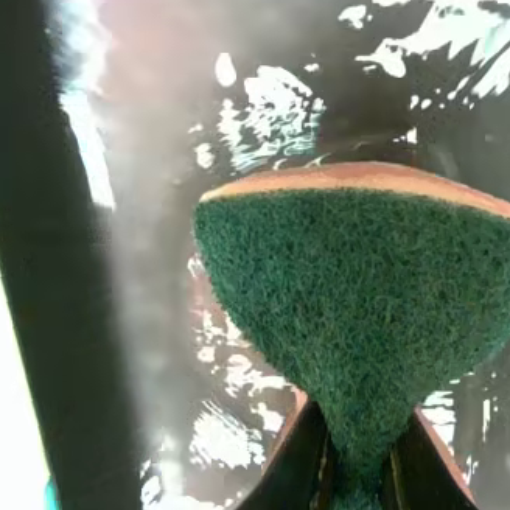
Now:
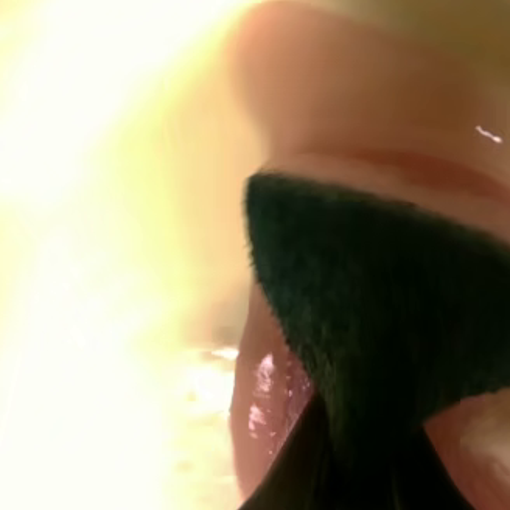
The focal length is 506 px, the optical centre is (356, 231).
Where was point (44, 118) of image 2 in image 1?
out of view
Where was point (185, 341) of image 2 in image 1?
out of view
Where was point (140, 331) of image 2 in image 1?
out of view
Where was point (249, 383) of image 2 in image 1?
out of view
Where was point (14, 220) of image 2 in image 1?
out of view
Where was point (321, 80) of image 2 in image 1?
out of view
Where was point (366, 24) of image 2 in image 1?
out of view
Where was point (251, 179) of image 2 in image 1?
out of view
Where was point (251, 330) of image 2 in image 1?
out of view
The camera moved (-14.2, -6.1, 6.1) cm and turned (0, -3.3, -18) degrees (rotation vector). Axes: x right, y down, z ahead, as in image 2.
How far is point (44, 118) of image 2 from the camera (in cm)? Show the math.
In image 1: out of view, so can't triangulate
Depth by eye ≈ 9.1 cm
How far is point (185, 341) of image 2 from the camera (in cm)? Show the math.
In image 1: out of view, so can't triangulate
Depth by eye ≈ 9.8 cm
